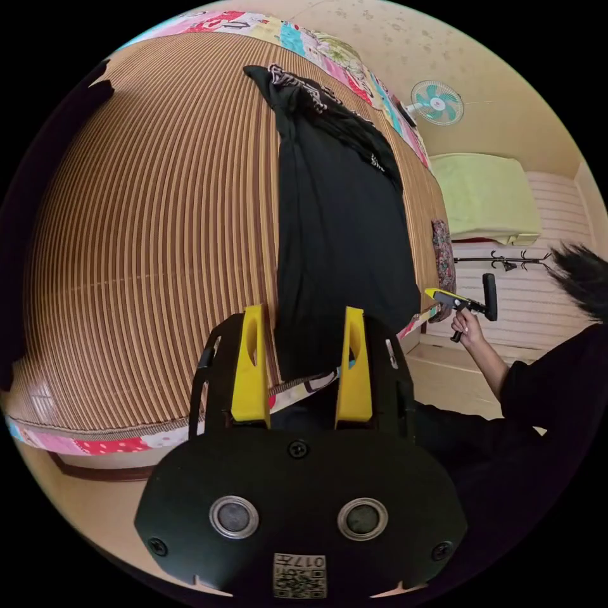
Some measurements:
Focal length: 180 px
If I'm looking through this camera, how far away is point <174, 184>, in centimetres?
Its depth is about 13.1 centimetres.
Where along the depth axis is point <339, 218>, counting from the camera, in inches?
11.0 inches or so.
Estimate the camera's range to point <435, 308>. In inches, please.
Point <435, 308> sits about 26.5 inches away.
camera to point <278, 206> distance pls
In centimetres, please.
Looks like 21.3 centimetres.
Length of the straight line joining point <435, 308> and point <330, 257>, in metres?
Around 0.672 metres.
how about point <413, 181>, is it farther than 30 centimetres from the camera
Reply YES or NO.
YES
